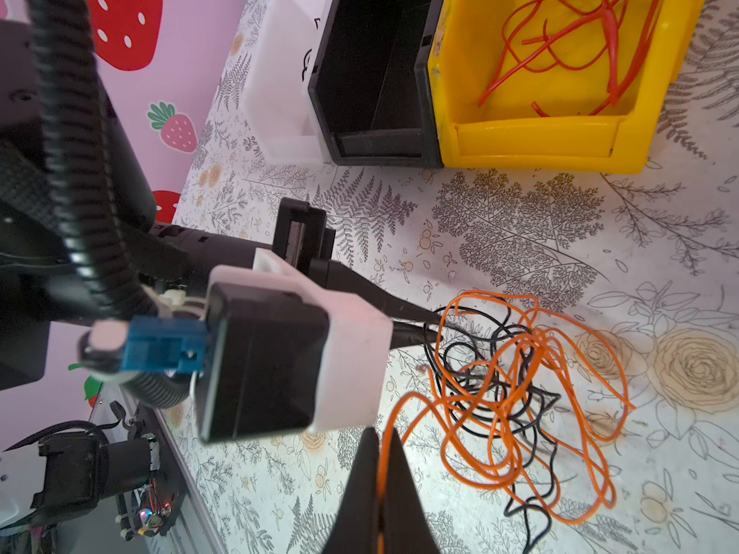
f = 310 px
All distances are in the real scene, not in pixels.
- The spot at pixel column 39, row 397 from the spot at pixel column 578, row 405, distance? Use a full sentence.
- The straight-line distance between the spot at pixel column 39, row 397 and the spot at pixel column 578, row 405 is 35 in.
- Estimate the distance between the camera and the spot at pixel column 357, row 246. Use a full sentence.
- The z-distance from the camera to the spot at pixel column 357, row 246 is 12 in.
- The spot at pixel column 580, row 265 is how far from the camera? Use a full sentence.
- As far as I can tell, the spot at pixel column 580, row 265 is 8 in from the camera.
